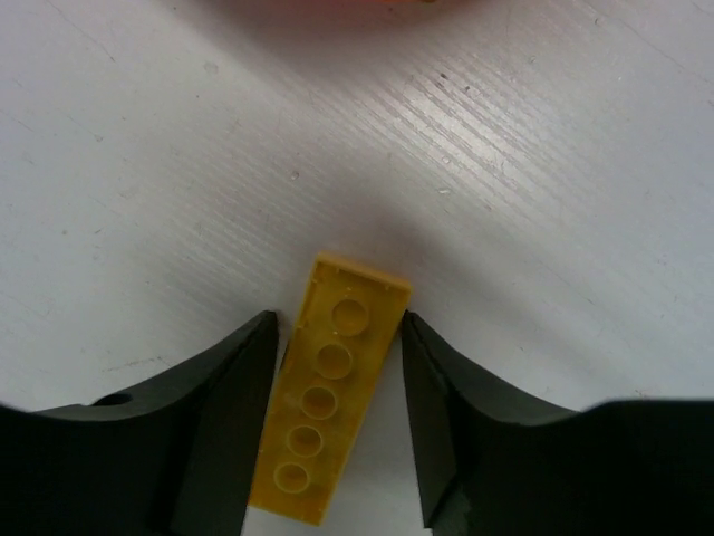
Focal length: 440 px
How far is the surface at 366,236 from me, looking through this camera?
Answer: About 14.4 cm.
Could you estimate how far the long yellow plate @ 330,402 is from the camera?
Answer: About 14.8 cm.
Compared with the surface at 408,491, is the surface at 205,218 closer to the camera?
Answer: Yep.
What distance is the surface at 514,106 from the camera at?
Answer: About 13.2 cm.
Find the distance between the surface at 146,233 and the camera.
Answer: About 14.8 cm.
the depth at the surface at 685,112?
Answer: About 13.0 cm.
